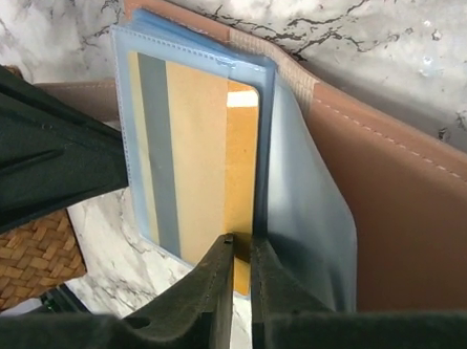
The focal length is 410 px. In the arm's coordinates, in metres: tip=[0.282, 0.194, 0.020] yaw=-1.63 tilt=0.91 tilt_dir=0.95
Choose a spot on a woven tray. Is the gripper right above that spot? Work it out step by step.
Woven tray: pixel (23, 262)
Where the gripper would land: (245, 243)
Error right in the image ≈ -0.245 m
Error up in the image ≈ -0.114 m
Image right, in the arm's axes = (cos(yaw), sin(yaw)) = (cos(-1.63), sin(-1.63)) = (-0.059, -0.998)
Image up, in the arm's axes = (-sin(yaw), cos(yaw)) = (0.998, -0.059)
Move = error right × image right + error up × image up = -0.245 × (-0.059, -0.998) + (-0.114) × (0.998, -0.059) = (-0.099, 0.251) m
Target = tip + move = (0.282, 0.194) + (-0.099, 0.251) = (0.183, 0.445) m
Distance to move = √((-0.099)² + 0.251²) = 0.270 m
Lined up (within 0.02 m)? 0.270 ≥ 0.02, so no
